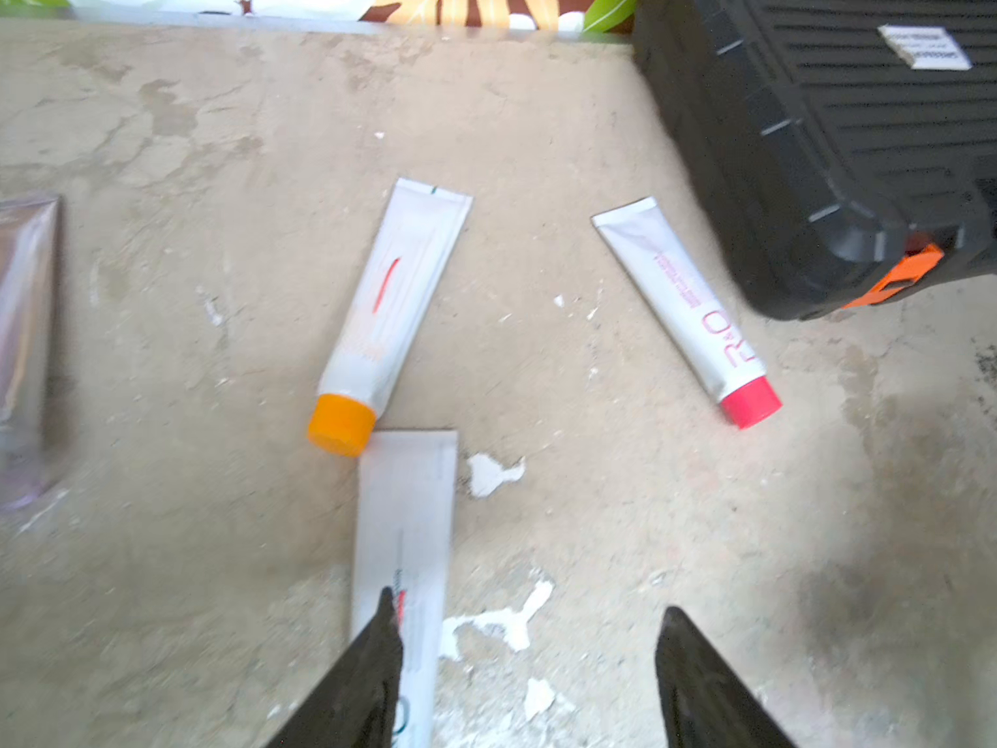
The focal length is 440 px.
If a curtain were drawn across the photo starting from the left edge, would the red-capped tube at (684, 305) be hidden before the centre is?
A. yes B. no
B

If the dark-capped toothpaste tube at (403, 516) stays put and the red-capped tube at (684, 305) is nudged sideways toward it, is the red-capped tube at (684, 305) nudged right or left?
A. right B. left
B

